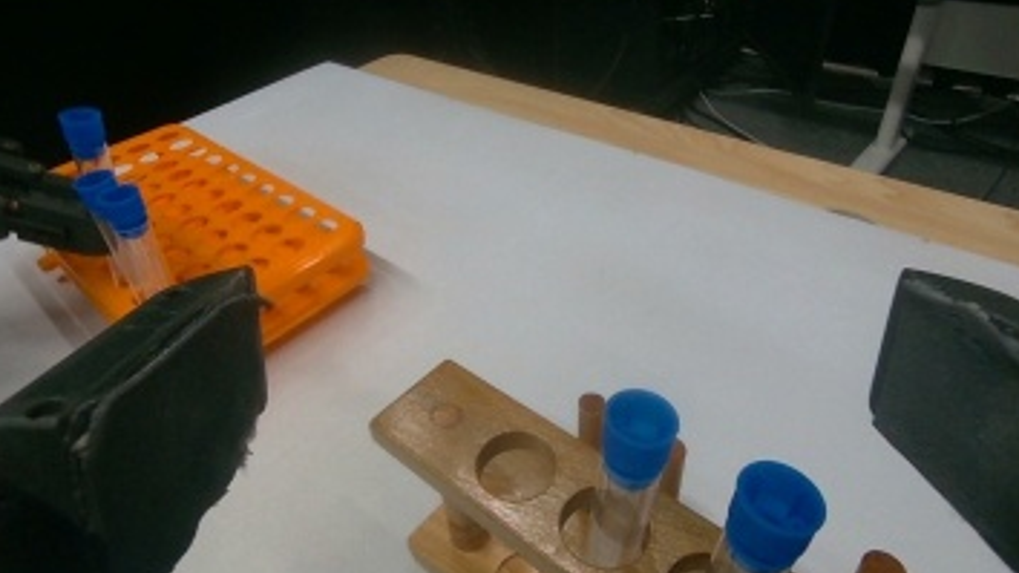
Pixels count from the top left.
Judging by eye, the orange rack located at (234, 220) is 37 cm from the camera.
The camera is separated from the blue-capped tube located at (136, 254) by 27 cm.
From the viewpoint of this photo, the end test tube located at (640, 416) is 14 cm away.
